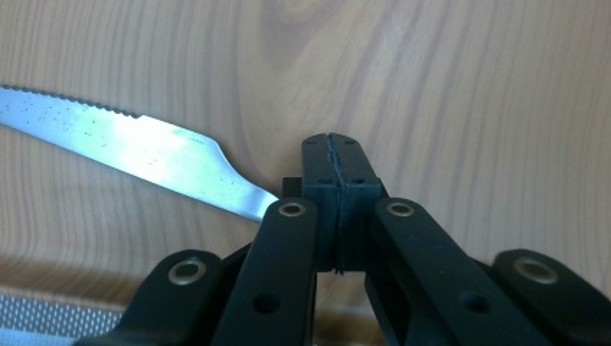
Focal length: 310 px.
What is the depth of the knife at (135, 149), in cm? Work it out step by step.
Physical size ≈ 2.0 cm
Endpoints: (126, 172), (148, 117)
Apparent size = √((148 - 126)² + (172 - 117)²) = 59 px
Depth = focal length · physical size / apparent size = 310 · 2.0 / 59 = 10.5 cm
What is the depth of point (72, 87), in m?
0.10
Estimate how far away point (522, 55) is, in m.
0.11
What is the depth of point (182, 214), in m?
0.11
